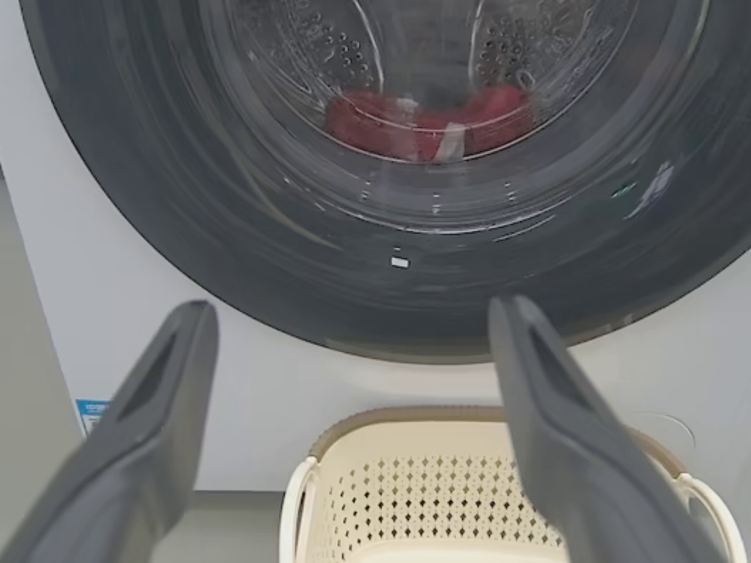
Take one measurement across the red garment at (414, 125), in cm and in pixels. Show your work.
Real span: about 14.7 cm
Edges: (326, 128), (533, 122)
Apparent span = sqrt((533 - 326)^2 + (128 - 122)^2) = 207 px
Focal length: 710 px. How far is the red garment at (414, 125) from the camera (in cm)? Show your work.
Distance from the camera = focal length * real span / apparent span = 710 * 14.7 / 207 = 50.4 cm
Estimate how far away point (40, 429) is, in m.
0.67
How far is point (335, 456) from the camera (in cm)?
50.7
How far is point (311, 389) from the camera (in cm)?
53.1
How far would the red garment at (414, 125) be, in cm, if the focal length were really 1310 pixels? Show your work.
Distance from the camera = focal length * real span / apparent span = 1310 * 14.7 / 207 = 93.0 cm
